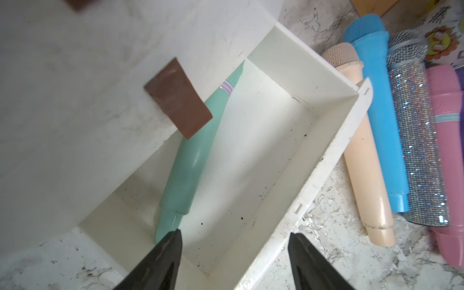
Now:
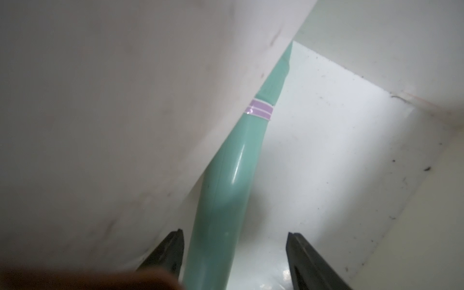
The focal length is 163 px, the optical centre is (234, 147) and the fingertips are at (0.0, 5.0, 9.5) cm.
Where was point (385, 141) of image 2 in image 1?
[288, 119]
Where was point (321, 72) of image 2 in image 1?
[260, 79]
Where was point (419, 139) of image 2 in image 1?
[302, 120]
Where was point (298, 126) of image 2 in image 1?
[245, 104]
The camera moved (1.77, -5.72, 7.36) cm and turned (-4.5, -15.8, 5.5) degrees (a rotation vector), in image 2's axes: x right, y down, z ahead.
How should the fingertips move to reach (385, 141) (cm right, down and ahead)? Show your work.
Same point in image 1: (288, 119)
Lens distortion: small
With the camera's turn undone = (288, 119) rotated by (4.5, 15.8, -5.5) degrees = (342, 92)
Parallax in y = 92 − 141 = -49 px
Pixels from centre = 92 − 147 = -55 px
Depth = (focal length × move down − pixels from centre × move ahead) ÷ parallax = (163 × (-5.72) − (-55) × 7.36) ÷ (-49) = (-932.36 − (-404.8)) ÷ (-49) = -527.56 ÷ (-49) = 10.8 cm
Right of the camera = (x − centre x) × depth ÷ focal length = (385 − 234) × 10.8 ÷ 163 = 10.0 cm
Down from the camera = (y − centre y) × depth ÷ focal length = (141 − 147) × 10.8 ÷ 163 = -0.4 cm
Offset = (right, down, depth) − fingertips = (10.0, -0.4, 10.8) − (0.0, 5.0, 9.5) = (10.0, -5.4, 1.3) cm
Is that point where the fingertips would close? no
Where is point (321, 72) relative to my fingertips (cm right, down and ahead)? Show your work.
Same point in image 1: (260, 79)
Lens distortion: small, but non-square pixels can throw off triangulation
Depth by eye ≈ 12.8 cm
Right of the camera ≈ 6.9 cm
Down from the camera ≈ -5.6 cm
Offset = (right, down, depth) − fingertips = (6.9, -5.6, 12.8) − (0.0, 5.0, 9.5) = (6.9, -10.6, 3.3) cm
Is that point where the fingertips would close? no
